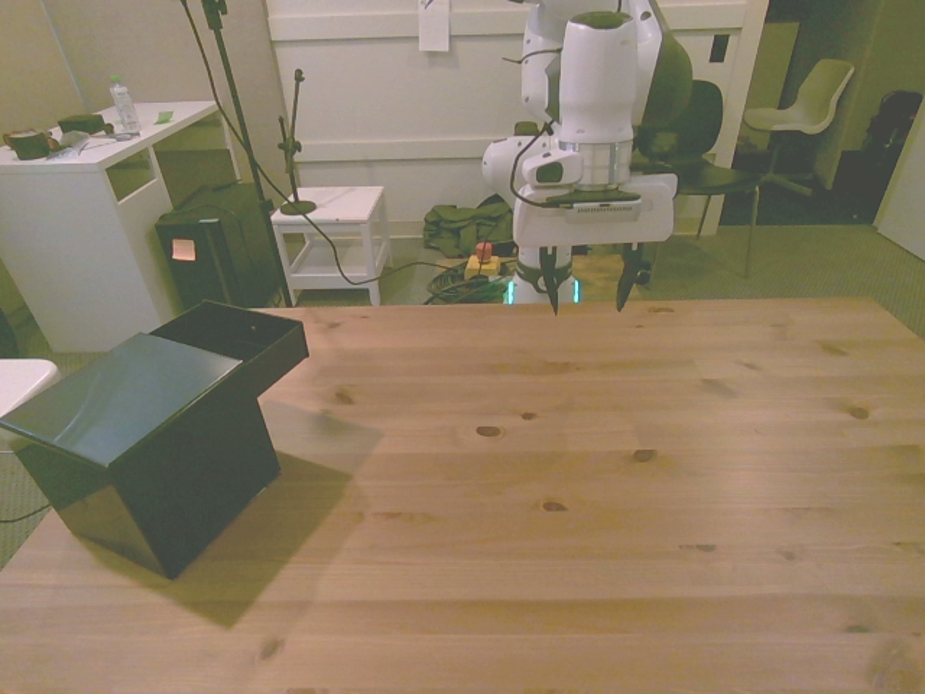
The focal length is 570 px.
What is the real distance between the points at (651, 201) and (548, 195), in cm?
12.7
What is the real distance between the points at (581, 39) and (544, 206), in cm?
18.0
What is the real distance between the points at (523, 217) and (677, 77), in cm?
24.3
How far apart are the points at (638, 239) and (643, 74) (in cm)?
19.3
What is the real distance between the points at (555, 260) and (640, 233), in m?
0.109
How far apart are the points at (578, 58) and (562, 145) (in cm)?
9.2
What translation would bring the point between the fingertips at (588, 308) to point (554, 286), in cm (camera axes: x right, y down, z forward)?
-5.1, -2.7, -2.6
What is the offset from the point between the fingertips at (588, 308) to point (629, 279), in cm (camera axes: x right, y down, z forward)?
4.6, -3.5, -3.1
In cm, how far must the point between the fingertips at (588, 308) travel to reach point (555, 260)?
8.9
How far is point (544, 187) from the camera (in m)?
0.664
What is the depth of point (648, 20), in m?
0.727
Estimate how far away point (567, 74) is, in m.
0.622
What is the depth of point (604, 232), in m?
0.702
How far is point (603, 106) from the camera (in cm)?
61.3
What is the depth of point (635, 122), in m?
0.716
